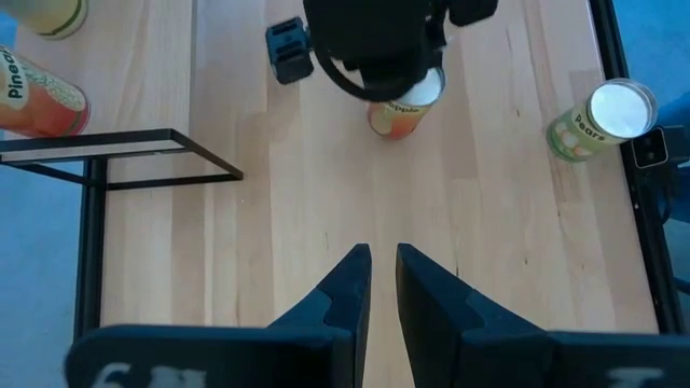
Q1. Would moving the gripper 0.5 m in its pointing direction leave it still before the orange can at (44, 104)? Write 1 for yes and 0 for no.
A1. 0

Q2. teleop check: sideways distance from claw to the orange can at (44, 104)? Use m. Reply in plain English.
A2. The TCP must translate sideways to align with the orange can at (44, 104), by 0.28 m left.

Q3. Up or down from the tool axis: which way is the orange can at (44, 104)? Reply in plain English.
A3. In the end effector's frame, pointing straight at the orange can at (44, 104) requires the gripper to move up.

